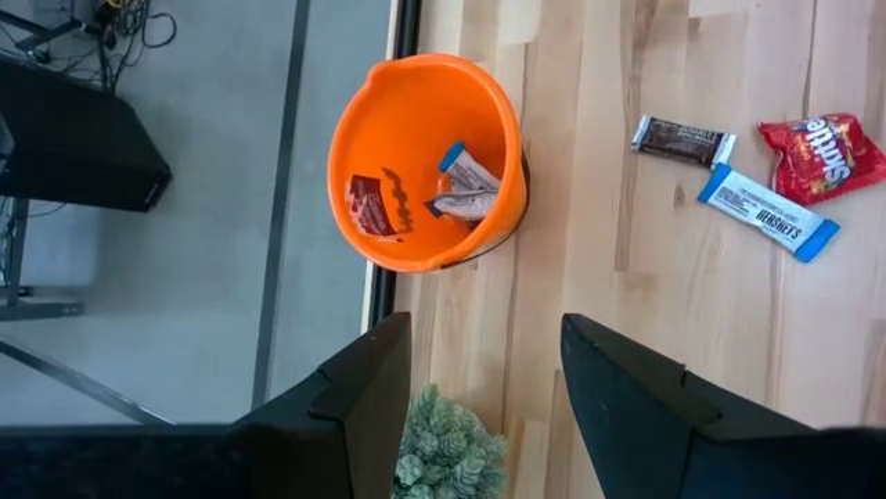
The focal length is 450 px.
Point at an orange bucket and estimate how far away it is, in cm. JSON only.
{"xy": [417, 154], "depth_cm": 44.1}
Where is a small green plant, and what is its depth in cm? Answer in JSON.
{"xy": [443, 455], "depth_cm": 35.4}
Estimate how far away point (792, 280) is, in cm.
34.0
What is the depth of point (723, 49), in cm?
36.8
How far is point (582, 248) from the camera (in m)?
0.413
